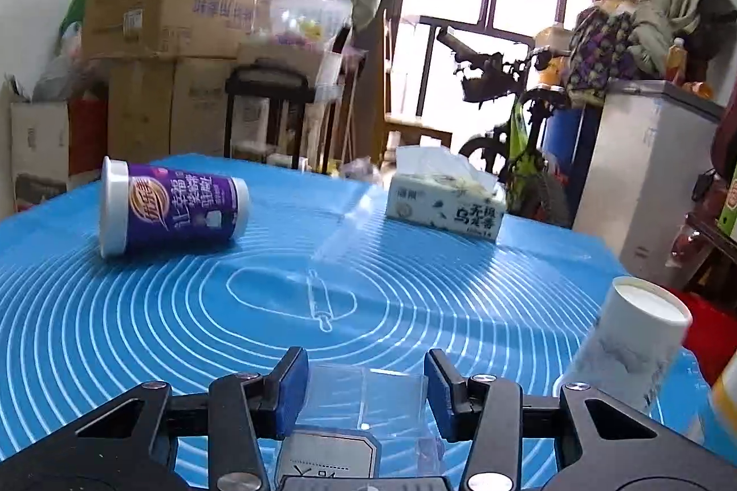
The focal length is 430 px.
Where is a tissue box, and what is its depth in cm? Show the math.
Location: (446, 203)
Edges: (388, 191), (503, 214)
Span in the image = sqrt((503 - 388)^2 + (214 - 191)^2) = 117 px
Real span: about 13.5 cm
Depth = focal length * real span / span in the image = 430 * 13.5 / 117 = 49.6 cm
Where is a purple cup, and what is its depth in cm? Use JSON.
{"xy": [148, 205], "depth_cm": 29.3}
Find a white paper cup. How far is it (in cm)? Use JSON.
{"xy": [632, 342], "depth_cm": 18.7}
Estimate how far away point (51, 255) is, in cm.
29.5
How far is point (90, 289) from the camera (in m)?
0.264
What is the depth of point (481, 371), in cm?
25.5
